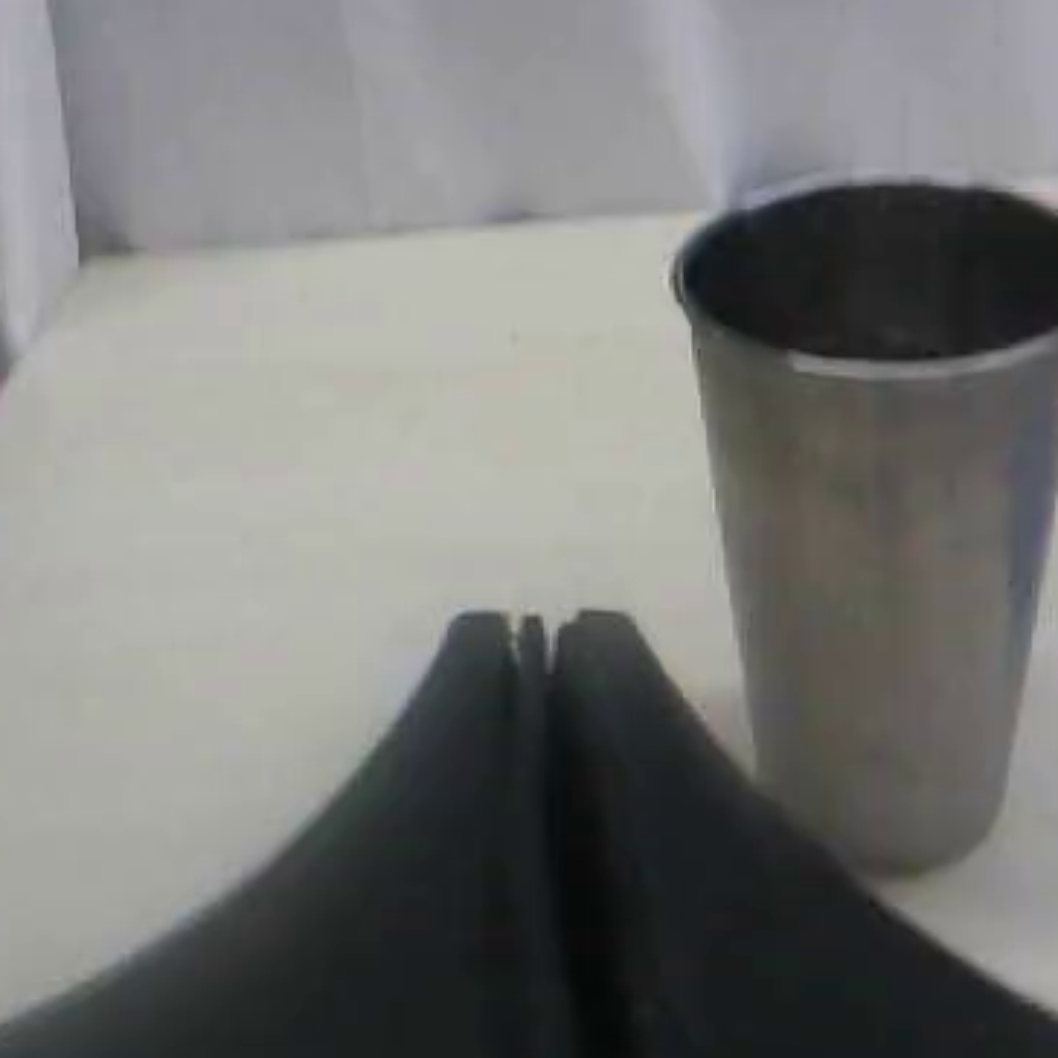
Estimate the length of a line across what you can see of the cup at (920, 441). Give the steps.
Physical size ≈ 15.3 cm
Edge pixels: (875, 185), (988, 826)
Apparent size = √((988 − 875)² + (826 − 185)²) = 651 px
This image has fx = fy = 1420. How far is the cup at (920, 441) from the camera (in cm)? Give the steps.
Depth = focal length × physical size ÷ apparent size = 1420 × 15.3 ÷ 651 = 33.4 cm
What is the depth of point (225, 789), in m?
0.38
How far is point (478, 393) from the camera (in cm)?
54.3
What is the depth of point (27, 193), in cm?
62.2
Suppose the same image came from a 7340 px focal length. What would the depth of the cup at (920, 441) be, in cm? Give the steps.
Depth = focal length × physical size ÷ apparent size = 7340 × 15.3 ÷ 651 = 172.5 cm
